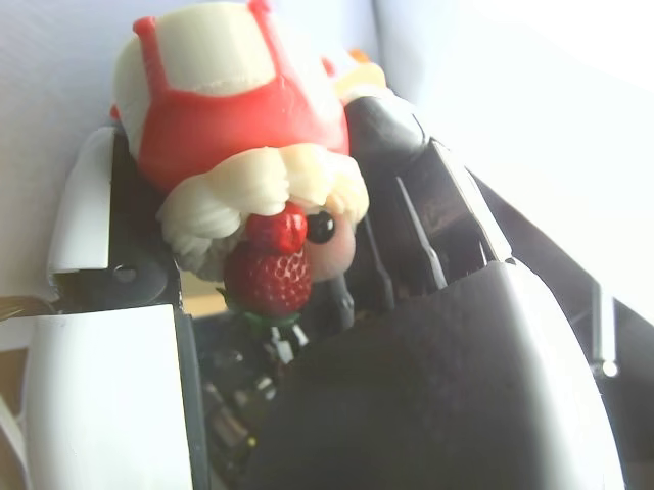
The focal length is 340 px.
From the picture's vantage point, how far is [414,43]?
0.40 meters

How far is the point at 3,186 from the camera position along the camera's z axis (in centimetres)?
25.4

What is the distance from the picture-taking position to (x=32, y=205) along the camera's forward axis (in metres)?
0.28

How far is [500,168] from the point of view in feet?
1.60

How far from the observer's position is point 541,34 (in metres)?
0.30

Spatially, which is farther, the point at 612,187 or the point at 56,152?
the point at 612,187

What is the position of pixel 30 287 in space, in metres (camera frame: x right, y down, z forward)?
(-0.337, 0.028, 0.348)

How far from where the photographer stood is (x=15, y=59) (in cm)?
20.1

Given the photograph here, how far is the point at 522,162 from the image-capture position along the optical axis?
1.472ft

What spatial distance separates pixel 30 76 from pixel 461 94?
41.6 centimetres

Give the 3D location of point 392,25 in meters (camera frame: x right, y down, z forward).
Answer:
(0.051, -0.281, 0.399)

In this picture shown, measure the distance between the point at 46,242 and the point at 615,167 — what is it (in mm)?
590

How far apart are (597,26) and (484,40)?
10.1cm

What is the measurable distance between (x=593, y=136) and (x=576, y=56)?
0.302 ft

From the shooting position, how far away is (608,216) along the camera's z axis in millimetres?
422

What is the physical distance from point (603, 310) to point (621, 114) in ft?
0.95

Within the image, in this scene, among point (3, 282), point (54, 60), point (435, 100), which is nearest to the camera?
point (54, 60)

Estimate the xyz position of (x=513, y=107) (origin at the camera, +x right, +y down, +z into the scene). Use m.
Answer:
(0.188, -0.176, 0.387)

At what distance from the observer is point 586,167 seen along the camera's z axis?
388 millimetres

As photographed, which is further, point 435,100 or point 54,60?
point 435,100

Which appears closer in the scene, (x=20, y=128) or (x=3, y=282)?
(x=20, y=128)

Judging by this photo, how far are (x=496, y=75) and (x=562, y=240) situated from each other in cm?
28.6

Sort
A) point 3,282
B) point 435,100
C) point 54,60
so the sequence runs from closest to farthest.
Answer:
point 54,60 → point 3,282 → point 435,100
